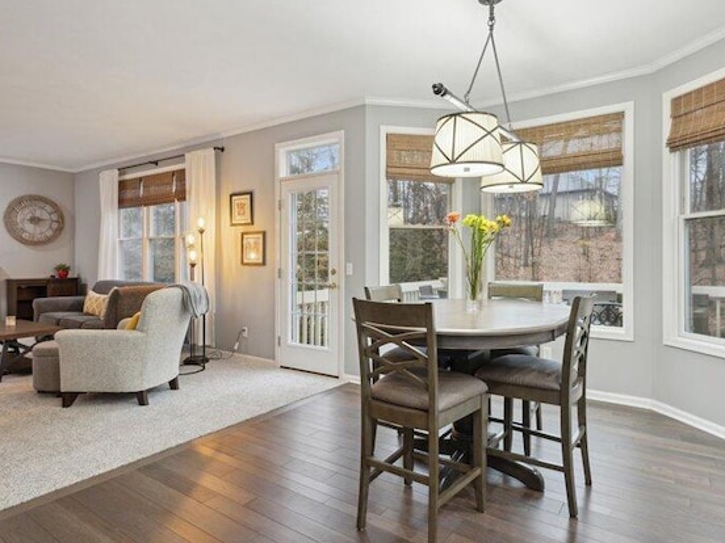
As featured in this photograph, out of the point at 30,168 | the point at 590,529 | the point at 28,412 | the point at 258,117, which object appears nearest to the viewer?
the point at 590,529

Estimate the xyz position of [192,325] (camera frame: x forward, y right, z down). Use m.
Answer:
(5.77, -2.06, 0.66)

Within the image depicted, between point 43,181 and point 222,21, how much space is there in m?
6.13

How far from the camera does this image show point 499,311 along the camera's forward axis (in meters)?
2.65

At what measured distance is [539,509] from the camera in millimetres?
2191

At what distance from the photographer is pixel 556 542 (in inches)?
76.5

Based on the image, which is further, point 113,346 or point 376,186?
point 376,186

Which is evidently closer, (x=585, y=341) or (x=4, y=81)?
(x=585, y=341)

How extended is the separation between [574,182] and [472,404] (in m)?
2.70

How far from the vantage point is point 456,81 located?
398cm

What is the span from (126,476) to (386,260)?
270 cm

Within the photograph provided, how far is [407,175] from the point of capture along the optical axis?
4.46m

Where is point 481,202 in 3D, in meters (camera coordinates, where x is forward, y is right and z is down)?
(4.49, 1.16, -0.67)

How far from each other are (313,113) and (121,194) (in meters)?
3.78

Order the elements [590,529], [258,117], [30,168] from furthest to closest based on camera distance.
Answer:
1. [30,168]
2. [258,117]
3. [590,529]

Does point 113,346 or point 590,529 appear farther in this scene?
point 113,346

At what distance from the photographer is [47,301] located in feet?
20.0

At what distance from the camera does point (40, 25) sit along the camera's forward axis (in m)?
3.06

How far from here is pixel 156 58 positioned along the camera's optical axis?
3.55 metres

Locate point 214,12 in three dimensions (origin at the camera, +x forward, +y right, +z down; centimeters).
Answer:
(286, -91, -160)

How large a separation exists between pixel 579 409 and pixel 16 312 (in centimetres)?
778

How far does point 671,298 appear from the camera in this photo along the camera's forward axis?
11.4 feet

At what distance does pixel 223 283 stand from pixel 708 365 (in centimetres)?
481
